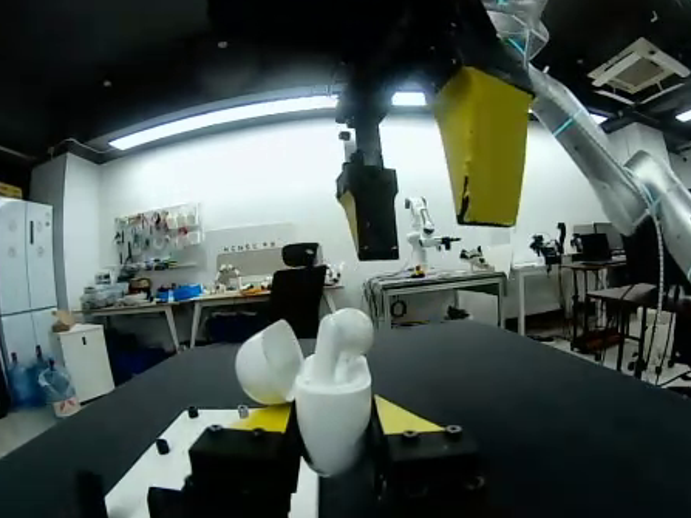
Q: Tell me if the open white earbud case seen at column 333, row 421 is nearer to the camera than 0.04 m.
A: nope
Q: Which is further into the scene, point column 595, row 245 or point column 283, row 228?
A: point column 283, row 228
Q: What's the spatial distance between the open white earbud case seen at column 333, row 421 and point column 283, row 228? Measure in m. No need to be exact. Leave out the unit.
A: 3.1
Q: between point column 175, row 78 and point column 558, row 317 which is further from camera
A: point column 558, row 317
